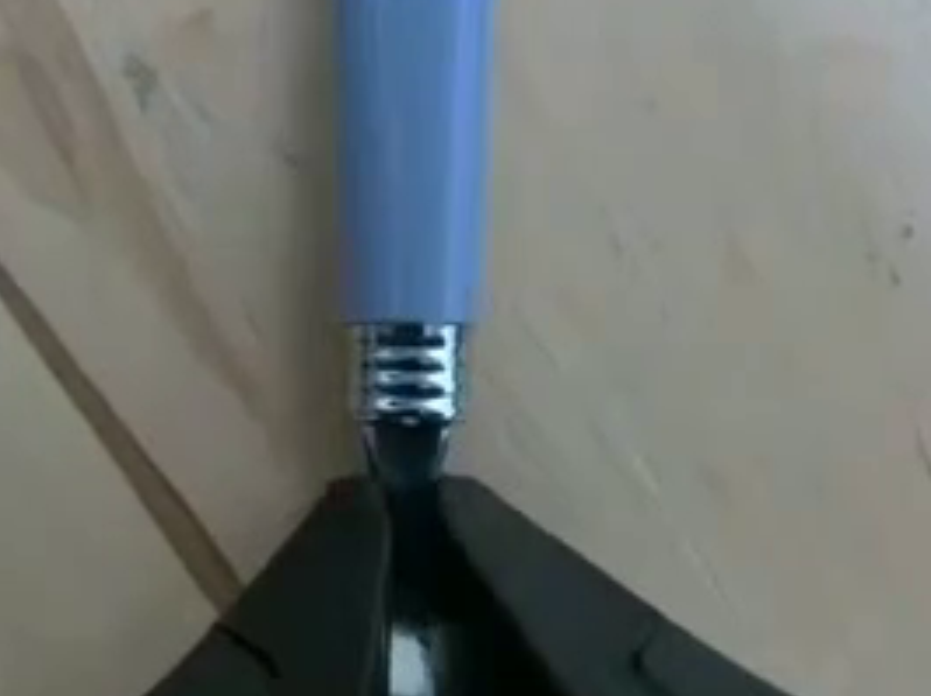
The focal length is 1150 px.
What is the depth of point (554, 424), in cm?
10.5
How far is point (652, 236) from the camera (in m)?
0.11
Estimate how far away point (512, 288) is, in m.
0.11
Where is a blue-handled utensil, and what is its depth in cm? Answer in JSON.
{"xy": [411, 43], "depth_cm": 10.2}
